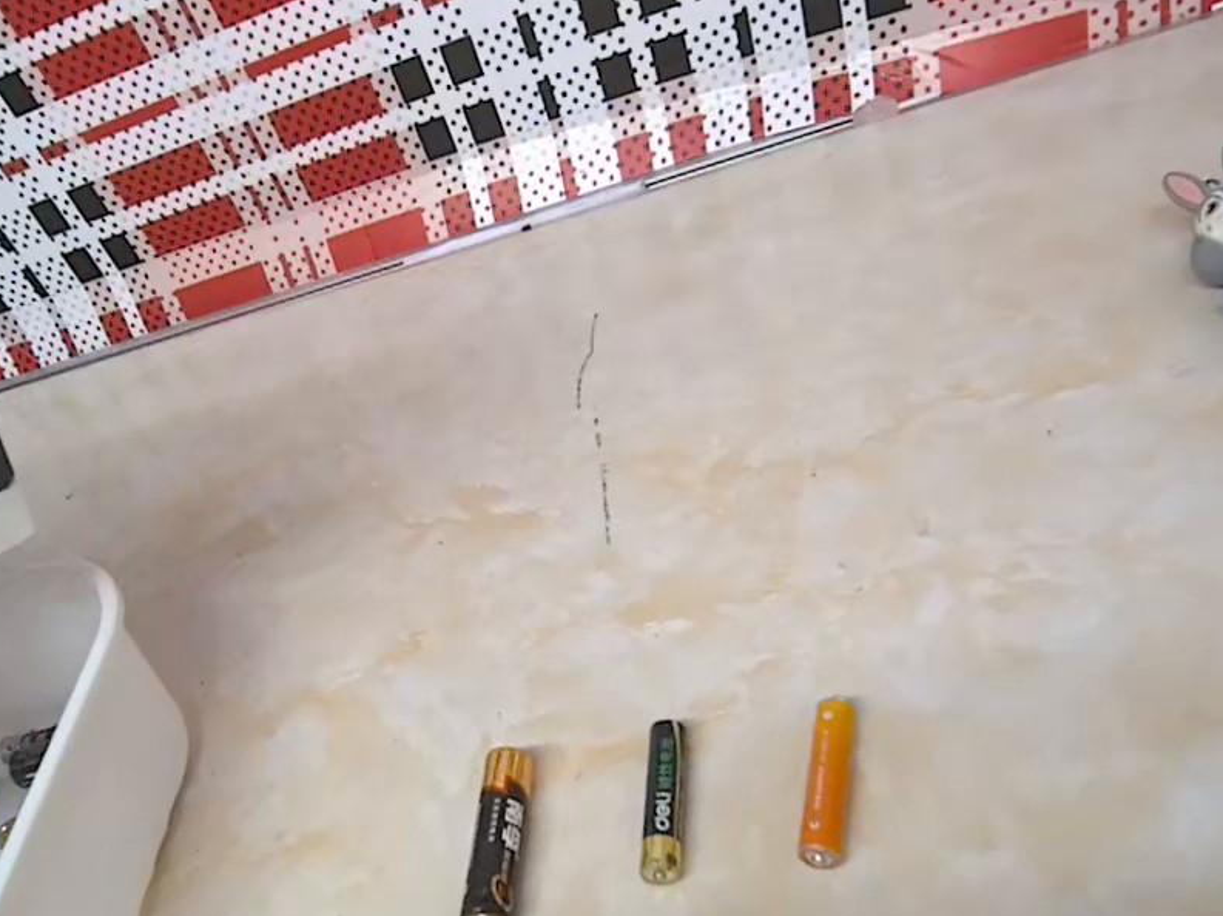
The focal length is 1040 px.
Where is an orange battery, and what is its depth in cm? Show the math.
Position in the image: (828, 787)
Edges: (820, 867), (837, 697)
Size in the image = sqrt((837 - 820)**2 + (867 - 697)**2) = 171 px
Real size ~ 4.4 cm
Depth = focal length * real size / size in the image = 1040 * 4.4 / 171 = 26.8 cm
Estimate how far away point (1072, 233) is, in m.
0.385
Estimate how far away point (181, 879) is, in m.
0.330
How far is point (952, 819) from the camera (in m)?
0.254
